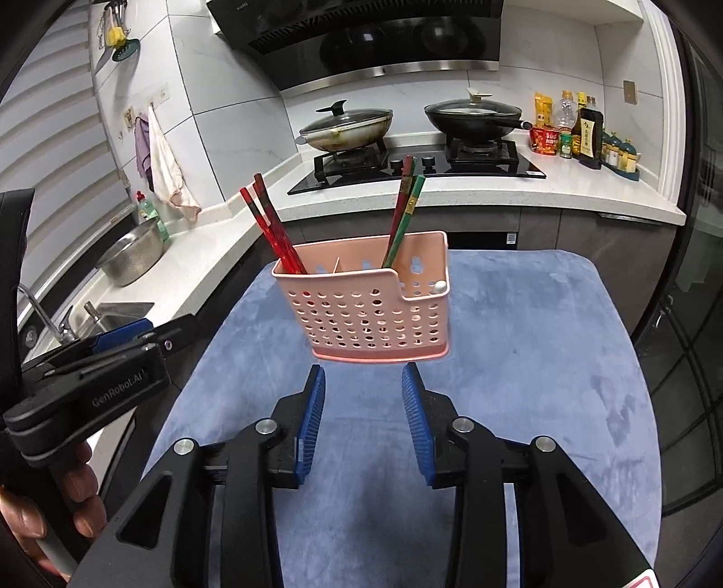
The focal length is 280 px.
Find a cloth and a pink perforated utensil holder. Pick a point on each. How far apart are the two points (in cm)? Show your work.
Cloth: at (541, 358), depth ≈ 30.0 cm
Pink perforated utensil holder: at (360, 313), depth ≈ 30.2 cm
Offset across the image ≈ 23.7 cm
Depth offset = 30.2 - 30.0 = 0.2 cm
Straight-line distance = √(offset across the image² + depth offset²) = √(23.7² + 0.2²) = 23.7 cm
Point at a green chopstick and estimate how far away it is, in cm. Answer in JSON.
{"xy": [420, 178], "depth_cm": 23.3}
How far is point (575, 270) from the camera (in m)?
0.392
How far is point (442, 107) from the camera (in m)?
0.687
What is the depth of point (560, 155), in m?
0.743
